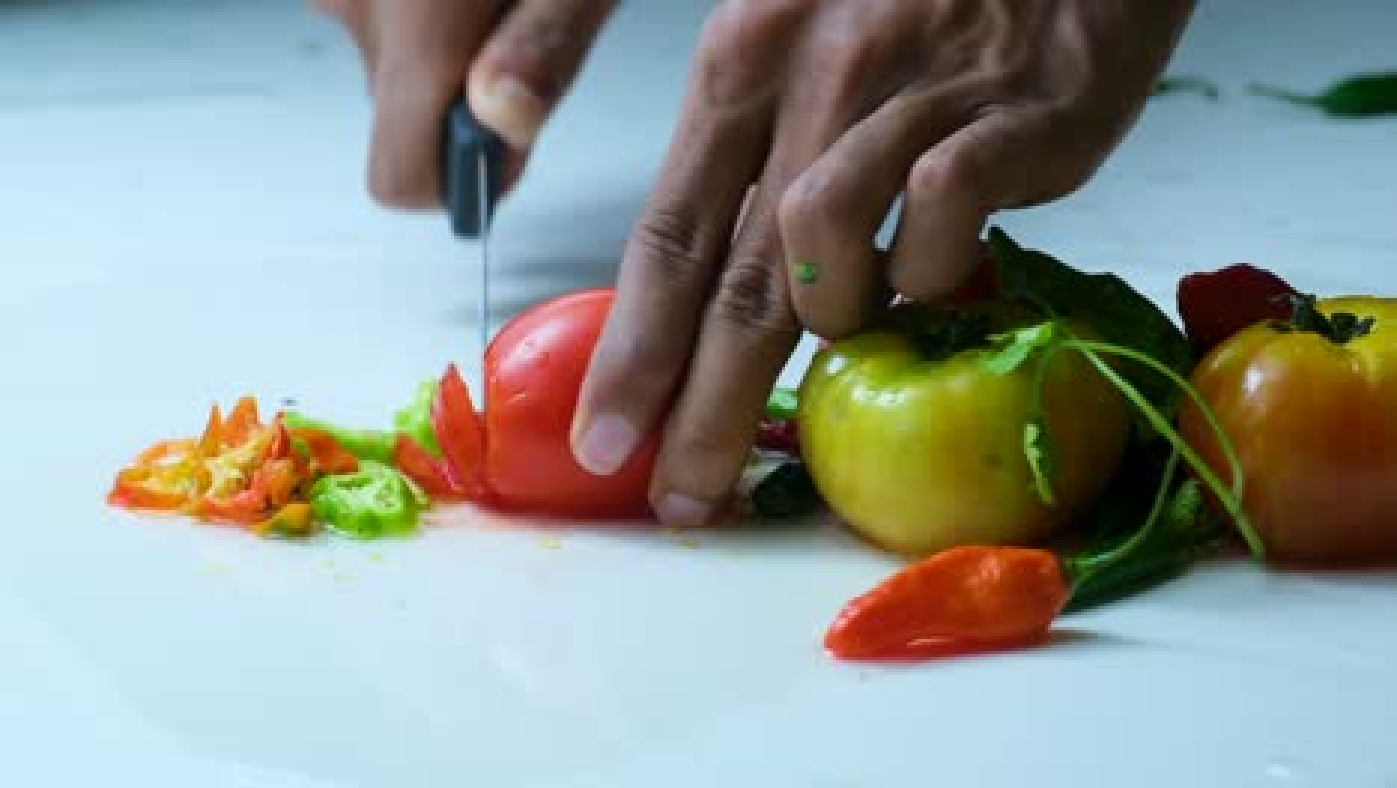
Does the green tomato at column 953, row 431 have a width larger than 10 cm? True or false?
false
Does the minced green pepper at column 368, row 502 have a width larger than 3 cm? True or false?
false
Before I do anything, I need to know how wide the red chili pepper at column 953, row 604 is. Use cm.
Roughly 1.8 cm.
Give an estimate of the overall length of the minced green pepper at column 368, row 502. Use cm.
Looks like 2.2 cm.
